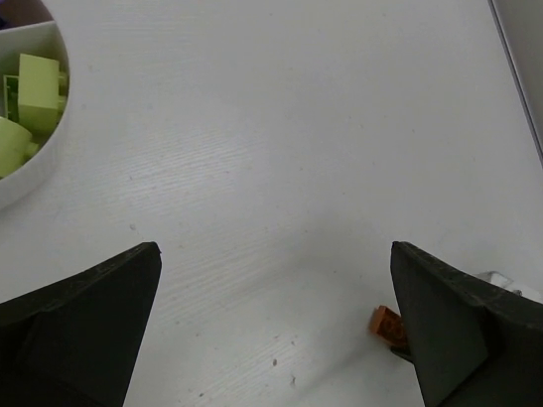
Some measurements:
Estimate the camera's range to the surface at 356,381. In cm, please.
From where the picture was taken, the surface at 356,381 is about 38.9 centimeters away.
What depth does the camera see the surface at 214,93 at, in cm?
Along the camera's viewing axis, the surface at 214,93 is 36.5 centimeters out.
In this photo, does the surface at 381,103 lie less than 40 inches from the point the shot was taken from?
yes
